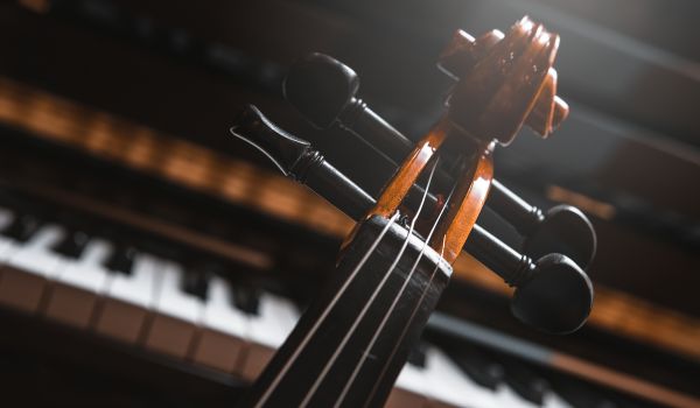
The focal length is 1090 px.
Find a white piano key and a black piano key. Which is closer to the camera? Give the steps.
White piano key: pixel (222, 330), depth ≈ 43.0 cm
Black piano key: pixel (480, 367), depth ≈ 49.5 cm
Depths: 43.0 < 49.5
Answer: white piano key
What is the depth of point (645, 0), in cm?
51.4
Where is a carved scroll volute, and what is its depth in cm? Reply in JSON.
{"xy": [504, 82], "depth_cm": 32.6}
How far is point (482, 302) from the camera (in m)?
0.514
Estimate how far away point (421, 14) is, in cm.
49.6
